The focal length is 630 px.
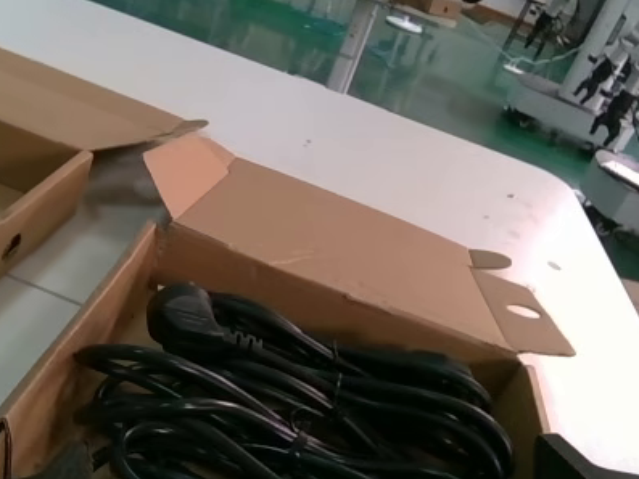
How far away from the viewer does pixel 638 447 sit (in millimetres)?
432

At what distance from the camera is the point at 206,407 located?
0.897 ft

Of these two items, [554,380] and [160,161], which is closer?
[160,161]

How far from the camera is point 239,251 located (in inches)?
15.30

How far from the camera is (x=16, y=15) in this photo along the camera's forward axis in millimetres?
713

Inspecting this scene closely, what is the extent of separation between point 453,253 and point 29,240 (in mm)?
322

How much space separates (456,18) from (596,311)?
124.3 centimetres

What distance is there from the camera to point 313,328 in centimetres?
39.6

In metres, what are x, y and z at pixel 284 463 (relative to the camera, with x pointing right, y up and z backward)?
(-0.016, -0.099, -0.286)

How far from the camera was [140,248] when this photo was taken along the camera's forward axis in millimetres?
358

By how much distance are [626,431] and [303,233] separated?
0.26 m

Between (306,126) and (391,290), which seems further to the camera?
(306,126)

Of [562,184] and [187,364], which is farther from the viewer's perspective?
[562,184]

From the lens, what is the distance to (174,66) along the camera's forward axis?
734 millimetres

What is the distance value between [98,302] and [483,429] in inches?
7.90

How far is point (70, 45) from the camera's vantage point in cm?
69.2

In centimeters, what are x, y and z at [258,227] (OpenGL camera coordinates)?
(-4.2, 0.9, -43.4)
